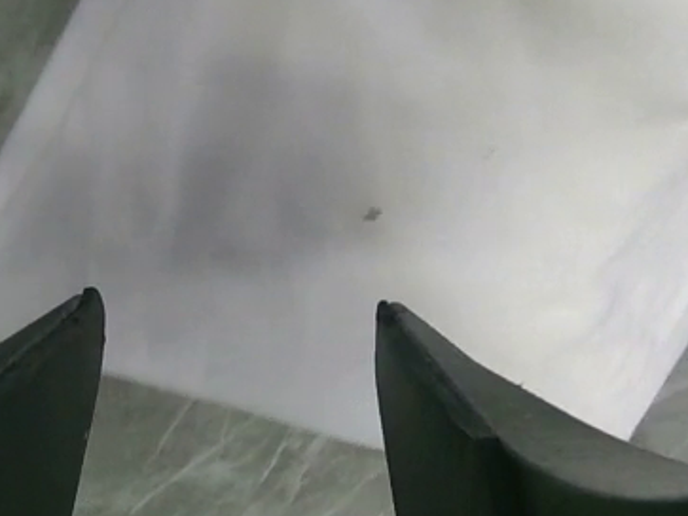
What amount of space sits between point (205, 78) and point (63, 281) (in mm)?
60

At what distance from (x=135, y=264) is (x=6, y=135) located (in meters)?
0.045

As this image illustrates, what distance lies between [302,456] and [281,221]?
0.325 feet

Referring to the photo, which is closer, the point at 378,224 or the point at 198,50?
the point at 198,50

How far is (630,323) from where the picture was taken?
25.9 centimetres

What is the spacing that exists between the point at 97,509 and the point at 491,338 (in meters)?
0.131

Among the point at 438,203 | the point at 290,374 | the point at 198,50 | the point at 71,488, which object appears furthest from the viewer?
the point at 290,374

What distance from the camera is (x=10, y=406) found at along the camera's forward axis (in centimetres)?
9.5

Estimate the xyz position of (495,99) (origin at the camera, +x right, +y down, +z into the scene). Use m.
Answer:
(0.037, -0.039, 0.184)

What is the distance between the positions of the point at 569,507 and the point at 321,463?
0.679ft

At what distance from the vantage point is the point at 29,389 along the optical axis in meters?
0.102

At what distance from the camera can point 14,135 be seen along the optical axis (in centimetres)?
14.9

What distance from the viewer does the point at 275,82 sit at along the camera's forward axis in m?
0.165

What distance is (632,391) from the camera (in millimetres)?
283

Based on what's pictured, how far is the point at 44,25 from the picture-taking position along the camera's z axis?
5.48 inches

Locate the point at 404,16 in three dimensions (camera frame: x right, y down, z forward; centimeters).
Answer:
(1.3, -5.3, 16.3)

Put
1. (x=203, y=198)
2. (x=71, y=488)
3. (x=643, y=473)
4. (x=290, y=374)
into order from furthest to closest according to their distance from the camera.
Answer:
(x=290, y=374) > (x=203, y=198) > (x=71, y=488) > (x=643, y=473)

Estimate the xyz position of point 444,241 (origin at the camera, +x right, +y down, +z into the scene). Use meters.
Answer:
(0.027, -0.005, 0.206)

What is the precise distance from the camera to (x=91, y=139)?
0.157 meters

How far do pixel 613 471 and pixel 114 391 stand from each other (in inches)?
6.14

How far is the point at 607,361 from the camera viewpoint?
0.267 meters

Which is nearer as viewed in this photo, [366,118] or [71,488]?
[71,488]

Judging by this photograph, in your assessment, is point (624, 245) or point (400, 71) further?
point (624, 245)
